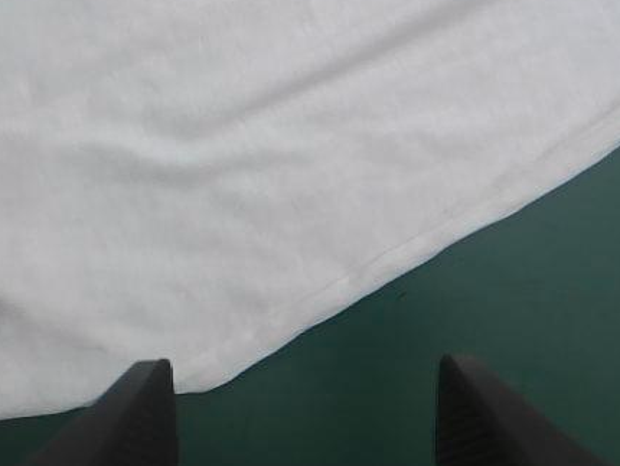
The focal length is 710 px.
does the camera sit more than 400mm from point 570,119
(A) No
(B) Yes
(A) No

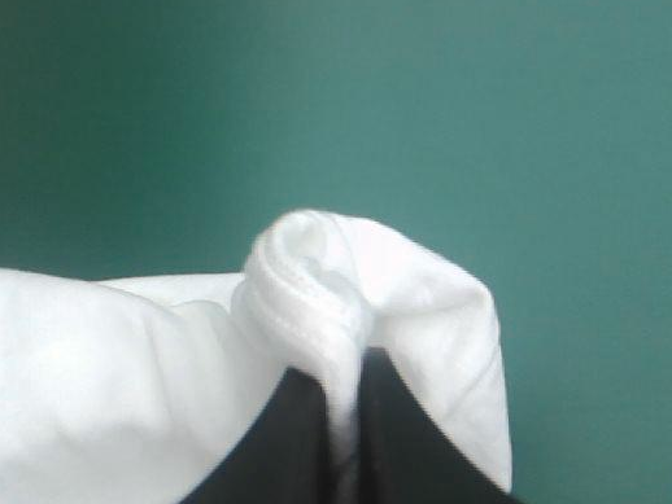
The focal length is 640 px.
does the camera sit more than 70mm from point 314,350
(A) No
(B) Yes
(B) Yes

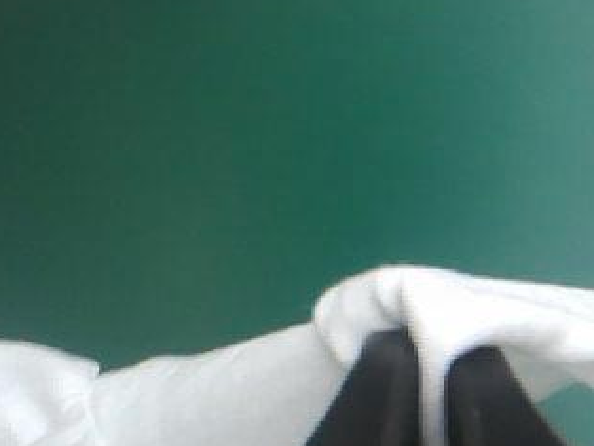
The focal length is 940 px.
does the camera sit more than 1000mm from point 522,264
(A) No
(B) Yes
(A) No

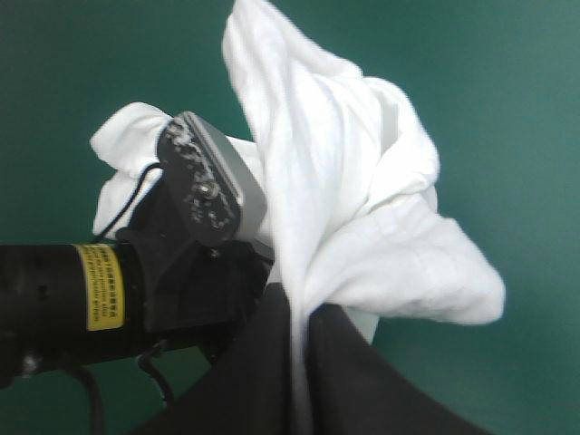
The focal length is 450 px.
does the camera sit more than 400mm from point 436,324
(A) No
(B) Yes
(A) No

